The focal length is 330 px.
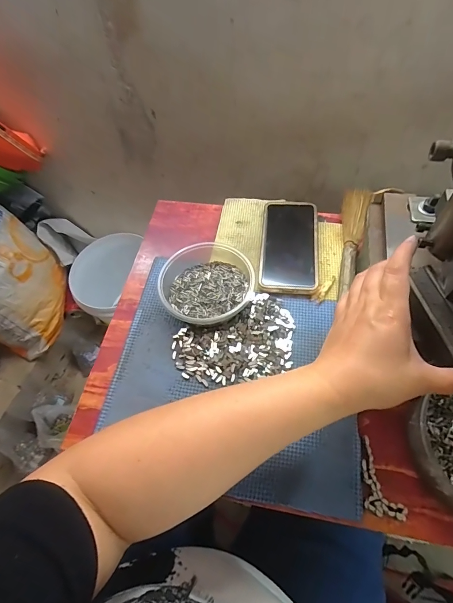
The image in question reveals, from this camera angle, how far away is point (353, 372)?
25.7 cm

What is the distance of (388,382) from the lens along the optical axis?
0.25m

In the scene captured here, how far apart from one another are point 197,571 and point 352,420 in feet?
0.76

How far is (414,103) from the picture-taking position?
0.47m

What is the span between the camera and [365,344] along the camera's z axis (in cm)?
26.4

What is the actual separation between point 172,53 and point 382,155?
0.38 metres

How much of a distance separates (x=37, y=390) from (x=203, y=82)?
961 mm

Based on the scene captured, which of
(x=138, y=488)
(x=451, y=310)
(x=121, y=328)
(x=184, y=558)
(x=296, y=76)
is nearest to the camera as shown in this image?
(x=138, y=488)

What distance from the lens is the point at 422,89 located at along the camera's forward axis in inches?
18.02

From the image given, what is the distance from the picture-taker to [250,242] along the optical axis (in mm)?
484

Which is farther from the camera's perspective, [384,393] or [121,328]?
[121,328]

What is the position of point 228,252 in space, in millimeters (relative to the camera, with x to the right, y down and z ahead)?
(3, -60, 416)

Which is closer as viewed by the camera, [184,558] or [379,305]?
[379,305]

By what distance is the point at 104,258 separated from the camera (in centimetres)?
106.2

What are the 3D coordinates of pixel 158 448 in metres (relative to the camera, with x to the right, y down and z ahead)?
(-0.049, 0.107, 0.242)

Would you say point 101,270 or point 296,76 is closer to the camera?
point 296,76

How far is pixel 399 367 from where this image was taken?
0.25 meters

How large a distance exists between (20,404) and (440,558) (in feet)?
4.03

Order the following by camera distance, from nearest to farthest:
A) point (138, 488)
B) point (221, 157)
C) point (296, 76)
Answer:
point (138, 488)
point (296, 76)
point (221, 157)

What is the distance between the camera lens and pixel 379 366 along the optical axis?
254 millimetres

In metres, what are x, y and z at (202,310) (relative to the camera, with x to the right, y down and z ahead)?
(-0.029, 0.011, 0.401)

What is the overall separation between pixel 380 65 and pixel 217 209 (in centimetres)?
29.9

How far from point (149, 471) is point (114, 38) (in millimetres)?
667
